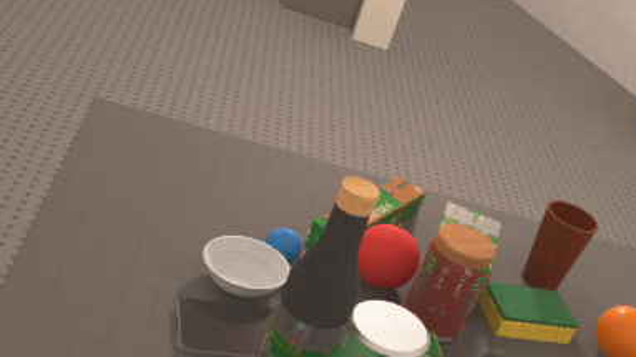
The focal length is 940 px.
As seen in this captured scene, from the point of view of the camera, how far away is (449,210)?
1.076m

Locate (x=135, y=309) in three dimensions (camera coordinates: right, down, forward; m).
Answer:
(-0.167, 0.121, 0.878)

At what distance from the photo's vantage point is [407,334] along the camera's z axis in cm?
77.7

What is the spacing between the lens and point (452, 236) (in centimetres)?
93.5

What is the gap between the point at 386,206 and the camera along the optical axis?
1.121m

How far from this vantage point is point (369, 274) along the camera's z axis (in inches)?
39.42

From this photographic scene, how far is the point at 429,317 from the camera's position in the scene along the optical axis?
37.28 inches

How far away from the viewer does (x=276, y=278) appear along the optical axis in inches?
37.97

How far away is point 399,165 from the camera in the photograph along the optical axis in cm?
280.5

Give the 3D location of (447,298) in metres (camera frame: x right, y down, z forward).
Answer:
(0.131, 0.120, 0.932)

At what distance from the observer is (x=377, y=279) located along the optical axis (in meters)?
1.000
